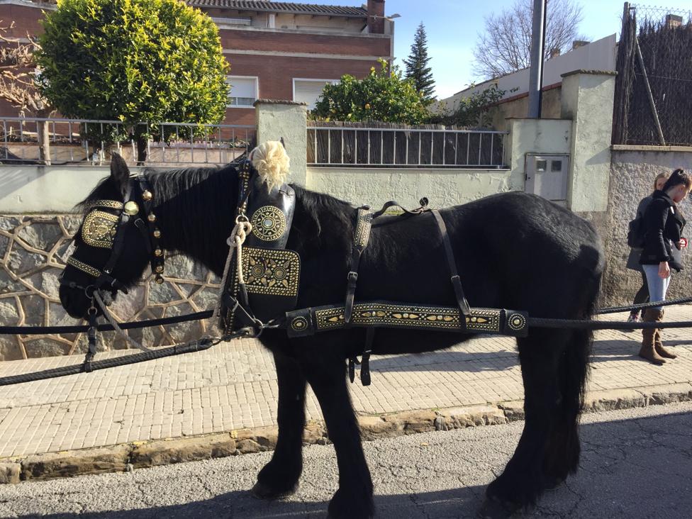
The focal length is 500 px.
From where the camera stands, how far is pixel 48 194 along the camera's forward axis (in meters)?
5.23

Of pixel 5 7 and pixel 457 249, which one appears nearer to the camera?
pixel 457 249

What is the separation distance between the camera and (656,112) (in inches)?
276

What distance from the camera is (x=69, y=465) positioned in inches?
127

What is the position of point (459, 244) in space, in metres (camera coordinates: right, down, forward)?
(0.58, -0.08, 2.57)

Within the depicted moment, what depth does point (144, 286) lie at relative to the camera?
18.1ft

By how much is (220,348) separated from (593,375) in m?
3.85

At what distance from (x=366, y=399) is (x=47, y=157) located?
4.13m

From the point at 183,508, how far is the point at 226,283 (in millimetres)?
1463

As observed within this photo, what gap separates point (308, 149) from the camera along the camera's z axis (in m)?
6.05

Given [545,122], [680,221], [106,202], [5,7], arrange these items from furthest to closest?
1. [5,7]
2. [545,122]
3. [680,221]
4. [106,202]

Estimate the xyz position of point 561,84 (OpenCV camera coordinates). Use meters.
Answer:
(3.06, -2.49, 7.13)

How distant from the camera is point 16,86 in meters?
11.5

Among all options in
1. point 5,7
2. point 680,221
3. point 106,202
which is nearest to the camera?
point 106,202

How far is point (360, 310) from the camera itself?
2346 mm

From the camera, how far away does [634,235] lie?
5.23 metres

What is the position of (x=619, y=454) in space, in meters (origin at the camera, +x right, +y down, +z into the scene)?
(1.86, 1.33, 3.41)

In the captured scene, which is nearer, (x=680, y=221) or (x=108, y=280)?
(x=108, y=280)

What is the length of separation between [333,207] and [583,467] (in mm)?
2397

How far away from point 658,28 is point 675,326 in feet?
19.3

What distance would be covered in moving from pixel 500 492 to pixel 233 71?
57.7 feet

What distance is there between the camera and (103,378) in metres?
4.81

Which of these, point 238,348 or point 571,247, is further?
point 238,348
